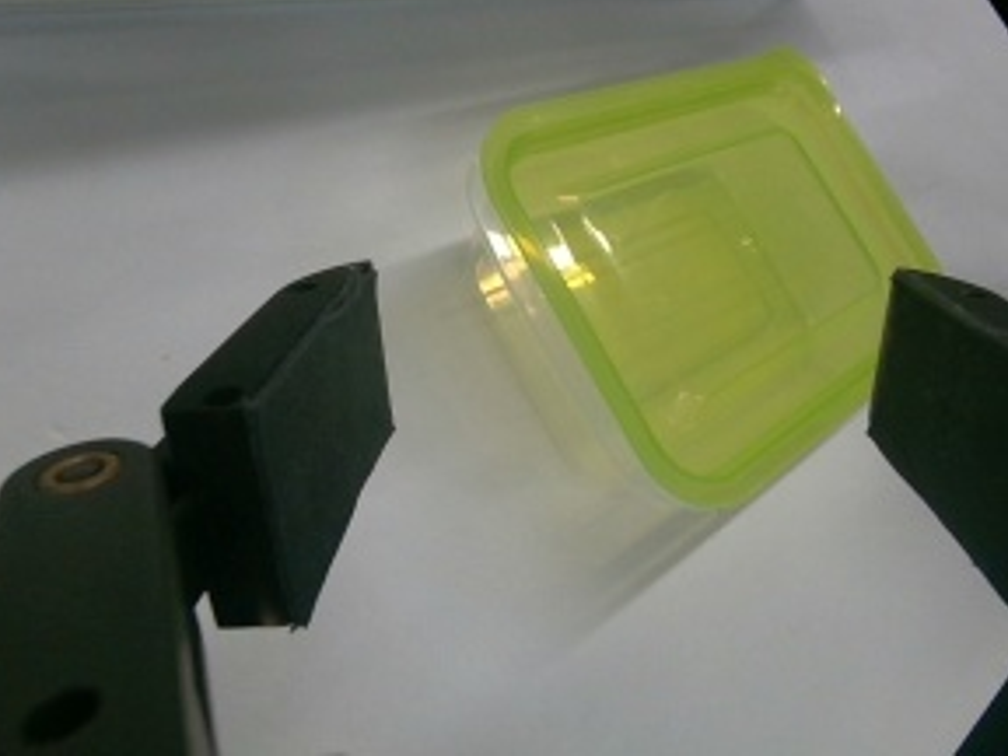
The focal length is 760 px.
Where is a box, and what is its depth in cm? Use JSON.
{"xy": [705, 274], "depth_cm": 26.9}
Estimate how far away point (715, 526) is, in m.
0.234
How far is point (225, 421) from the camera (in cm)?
7.1
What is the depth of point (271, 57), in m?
0.219
